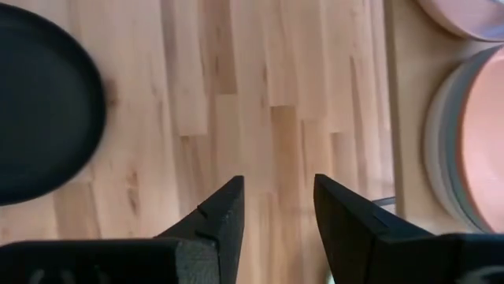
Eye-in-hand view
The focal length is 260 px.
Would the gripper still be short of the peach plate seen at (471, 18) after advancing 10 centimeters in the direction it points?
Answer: yes
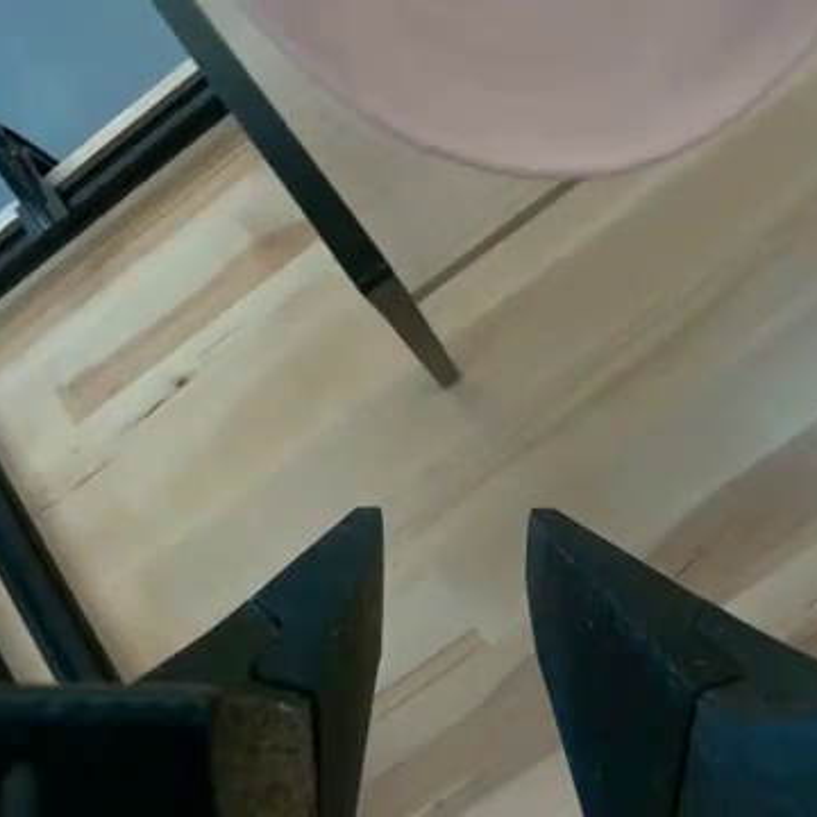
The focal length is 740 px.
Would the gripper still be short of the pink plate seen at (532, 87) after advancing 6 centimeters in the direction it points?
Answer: yes
